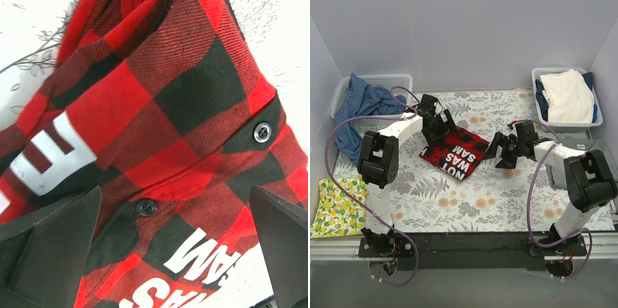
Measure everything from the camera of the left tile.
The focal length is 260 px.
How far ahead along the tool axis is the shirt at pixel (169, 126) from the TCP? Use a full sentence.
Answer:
Projected onto the approach axis, the distance from the fingertips to the shirt at pixel (169, 126) comes to 17 mm.
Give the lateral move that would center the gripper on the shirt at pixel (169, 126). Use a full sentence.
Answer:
For the fingers to line up with the shirt at pixel (169, 126), the hand should shift 2 mm left.
